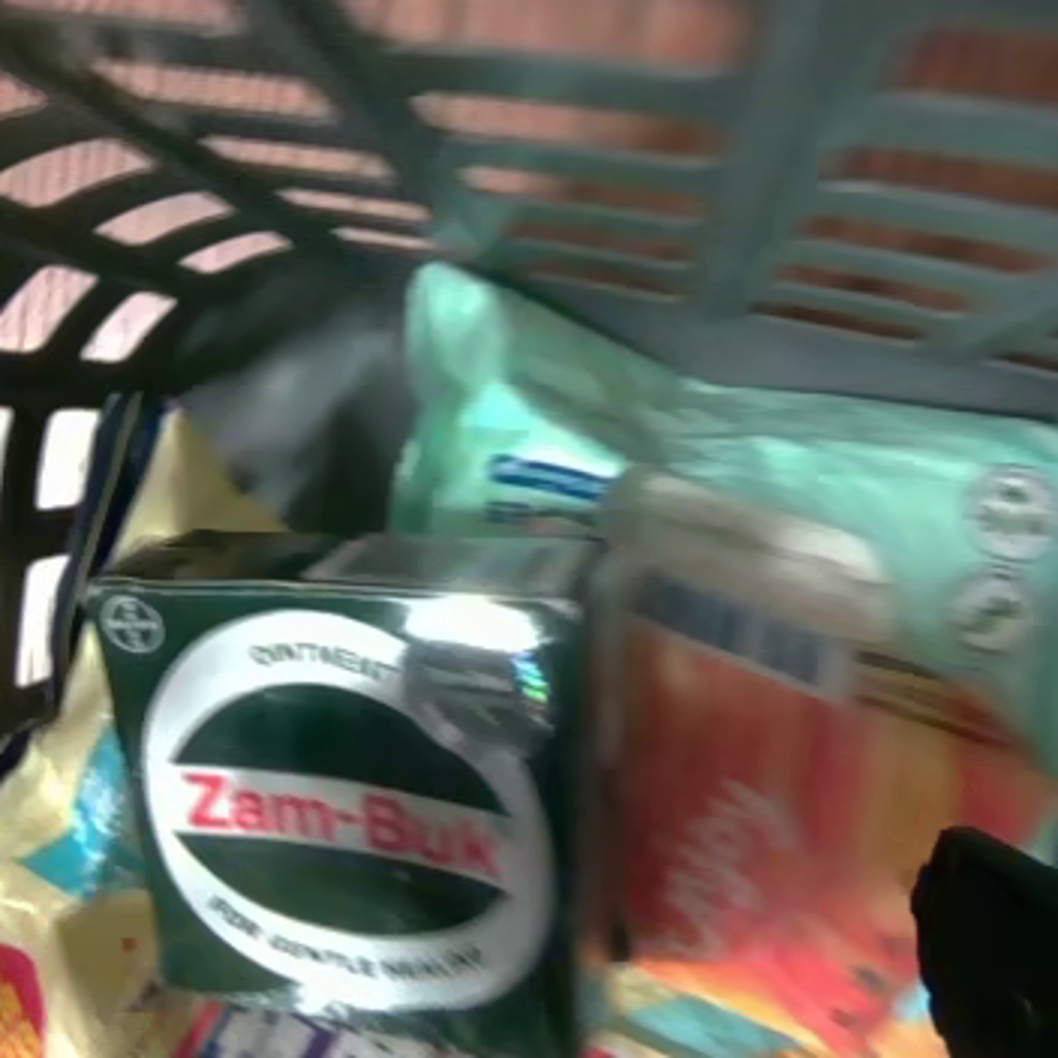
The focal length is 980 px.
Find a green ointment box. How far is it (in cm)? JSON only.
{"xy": [350, 671], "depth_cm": 11.5}
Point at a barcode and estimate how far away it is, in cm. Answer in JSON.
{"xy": [788, 650], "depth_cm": 12.8}
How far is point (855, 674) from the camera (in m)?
0.13
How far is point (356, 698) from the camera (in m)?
0.12
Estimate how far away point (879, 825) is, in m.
0.12
